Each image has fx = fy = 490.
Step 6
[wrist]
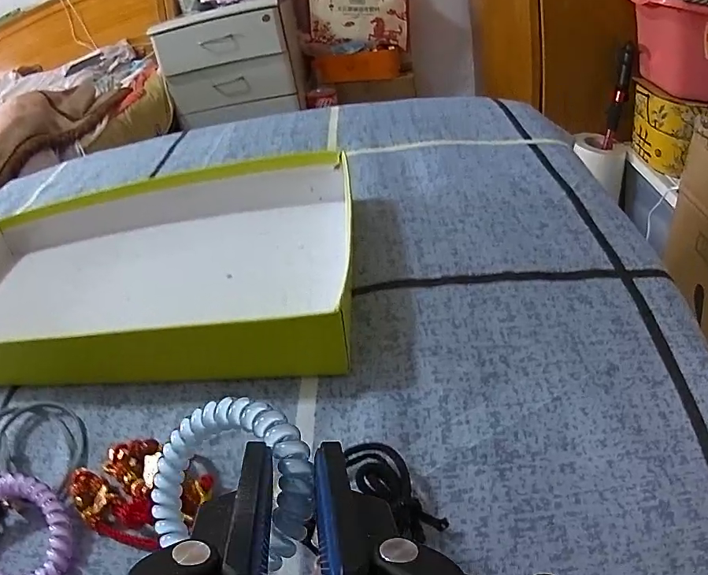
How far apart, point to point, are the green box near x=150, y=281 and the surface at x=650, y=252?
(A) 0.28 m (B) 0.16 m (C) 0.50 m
A
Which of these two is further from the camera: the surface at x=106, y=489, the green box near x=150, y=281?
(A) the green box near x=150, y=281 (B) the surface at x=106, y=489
A
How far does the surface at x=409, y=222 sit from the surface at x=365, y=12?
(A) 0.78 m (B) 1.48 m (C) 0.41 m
B
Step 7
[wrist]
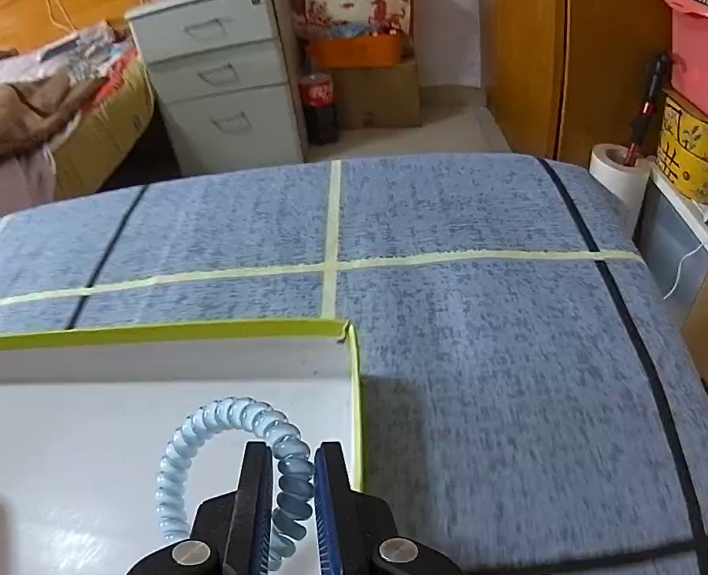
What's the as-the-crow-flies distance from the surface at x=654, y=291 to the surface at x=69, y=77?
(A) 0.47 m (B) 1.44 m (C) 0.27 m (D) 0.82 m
B
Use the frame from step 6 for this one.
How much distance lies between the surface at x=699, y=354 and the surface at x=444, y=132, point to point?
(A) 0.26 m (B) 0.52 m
A
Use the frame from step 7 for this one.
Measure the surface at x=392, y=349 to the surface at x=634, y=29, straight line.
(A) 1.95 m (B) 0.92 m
B
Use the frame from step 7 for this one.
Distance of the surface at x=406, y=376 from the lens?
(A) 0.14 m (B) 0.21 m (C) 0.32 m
B
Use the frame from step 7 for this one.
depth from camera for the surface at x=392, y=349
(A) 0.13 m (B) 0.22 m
B
